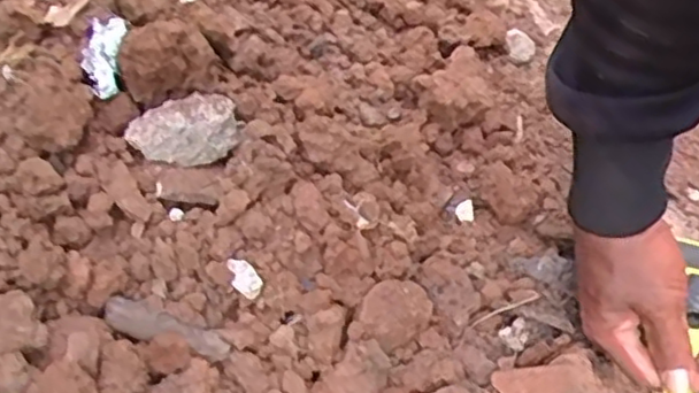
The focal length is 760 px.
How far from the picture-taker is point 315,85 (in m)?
0.547

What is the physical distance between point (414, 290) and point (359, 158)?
0.342ft

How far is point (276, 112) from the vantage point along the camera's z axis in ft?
1.660

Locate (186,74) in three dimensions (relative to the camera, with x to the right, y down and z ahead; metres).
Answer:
(-0.097, -0.073, 0.452)

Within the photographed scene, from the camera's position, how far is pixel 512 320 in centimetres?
50.8

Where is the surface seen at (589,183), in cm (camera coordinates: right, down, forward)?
(14.1, -0.8, 45.0)

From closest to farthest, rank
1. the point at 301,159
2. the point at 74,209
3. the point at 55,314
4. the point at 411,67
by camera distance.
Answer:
the point at 55,314
the point at 74,209
the point at 301,159
the point at 411,67

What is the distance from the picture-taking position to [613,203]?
1.463 feet

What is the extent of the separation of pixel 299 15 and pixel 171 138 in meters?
0.209

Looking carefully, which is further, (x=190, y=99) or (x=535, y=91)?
(x=535, y=91)

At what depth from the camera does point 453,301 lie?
487mm

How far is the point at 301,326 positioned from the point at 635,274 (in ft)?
0.683

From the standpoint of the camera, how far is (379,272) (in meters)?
0.478

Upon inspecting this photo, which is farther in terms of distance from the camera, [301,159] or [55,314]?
[301,159]

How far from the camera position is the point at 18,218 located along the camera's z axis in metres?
0.381

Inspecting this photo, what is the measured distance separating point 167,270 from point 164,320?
34 mm

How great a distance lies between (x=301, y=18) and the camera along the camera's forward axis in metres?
0.606

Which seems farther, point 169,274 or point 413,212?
point 413,212

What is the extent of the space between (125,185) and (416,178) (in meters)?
0.207

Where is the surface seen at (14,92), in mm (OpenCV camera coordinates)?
(-201, -62, 454)

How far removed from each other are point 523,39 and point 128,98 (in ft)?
1.463

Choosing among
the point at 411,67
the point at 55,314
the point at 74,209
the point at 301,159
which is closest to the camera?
the point at 55,314

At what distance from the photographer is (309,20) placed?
2.004 ft
